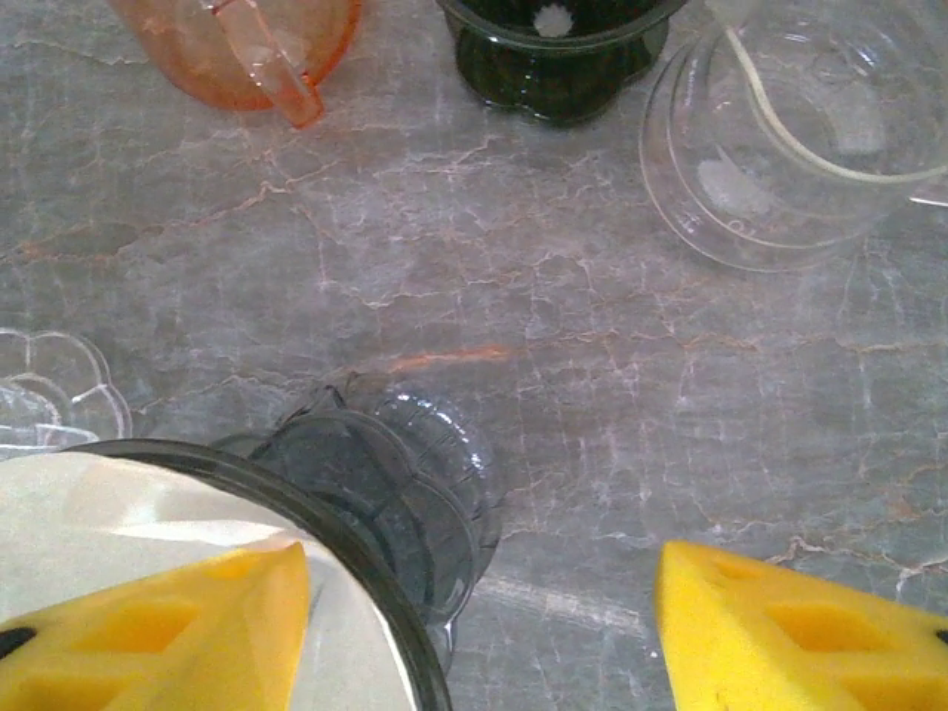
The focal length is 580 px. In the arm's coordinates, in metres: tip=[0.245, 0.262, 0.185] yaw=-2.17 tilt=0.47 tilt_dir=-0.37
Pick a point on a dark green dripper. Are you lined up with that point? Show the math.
Dark green dripper: at (551, 46)
Where the gripper would land: (524, 428)
Error right in the image: about 0.013 m
Error up in the image: about 0.132 m
Image right, in the arm's axes = (cos(yaw), sin(yaw)) = (cos(-2.17), sin(-2.17)) = (-0.564, -0.826)
Image up, in the arm's axes = (-sin(yaw), cos(yaw)) = (0.826, -0.564)
Move = error right * image right + error up * image up = 0.013 * (-0.564, -0.826) + 0.132 * (0.826, -0.564) = (0.102, -0.085) m
Target = tip + move = (0.245, 0.262) + (0.102, -0.085) = (0.347, 0.177) m
Length of the move = sqrt(0.102^2 + (-0.085)^2) = 0.133 m
Lined up (within 0.02 m)? 0.133 >= 0.02, so no
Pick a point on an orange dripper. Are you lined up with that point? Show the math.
Orange dripper: at (245, 46)
Where the gripper would land: (524, 428)
Error right in the image: about -0.091 m
Error up in the image: about 0.139 m
Image right, in the arm's axes = (cos(yaw), sin(yaw)) = (cos(-2.17), sin(-2.17)) = (-0.564, -0.826)
Image up, in the arm's axes = (-sin(yaw), cos(yaw)) = (0.826, -0.564)
Move = error right * image right + error up * image up = -0.091 * (-0.564, -0.826) + 0.139 * (0.826, -0.564) = (0.166, -0.003) m
Target = tip + move = (0.245, 0.262) + (0.166, -0.003) = (0.411, 0.259) m
Length of the move = sqrt(0.166^2 + (-0.003)^2) = 0.166 m
Lined up (within 0.02 m)? 0.166 >= 0.02, so no
